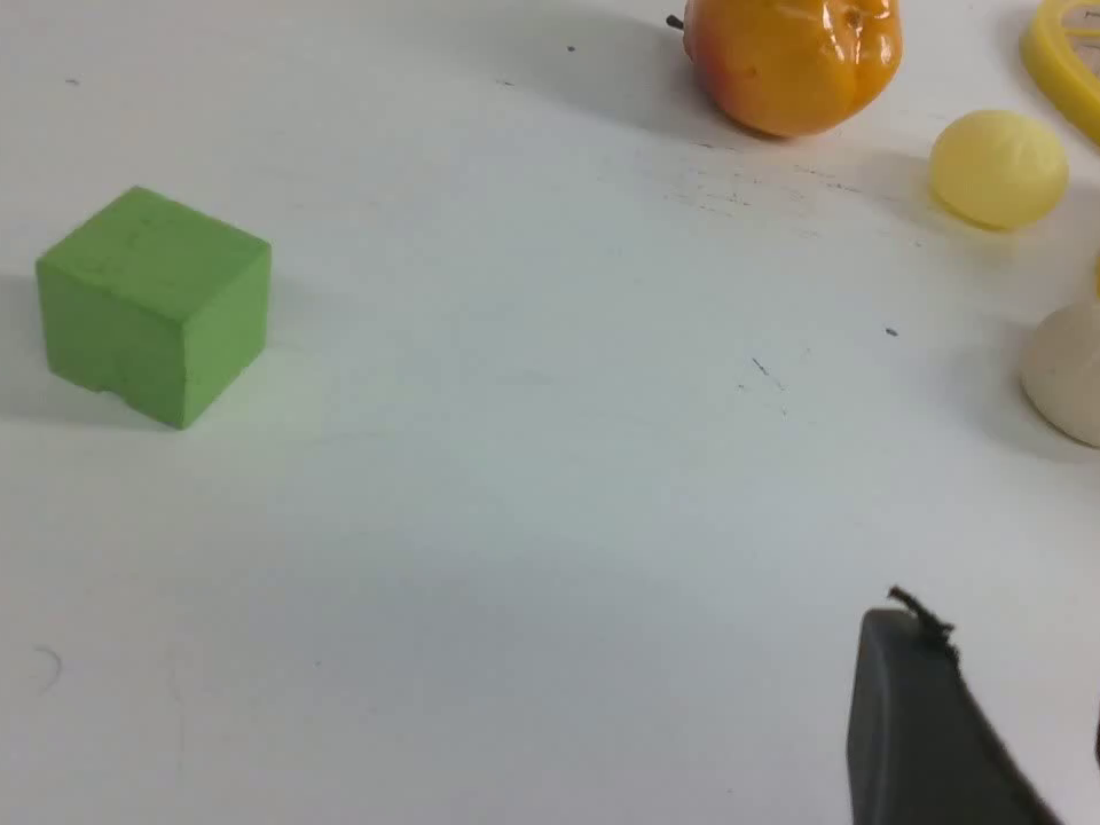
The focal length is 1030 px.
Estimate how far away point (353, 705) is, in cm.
20.1
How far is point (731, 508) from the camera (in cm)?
26.8
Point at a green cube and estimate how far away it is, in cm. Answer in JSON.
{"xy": [154, 279], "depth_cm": 21.7}
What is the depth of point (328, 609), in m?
0.21
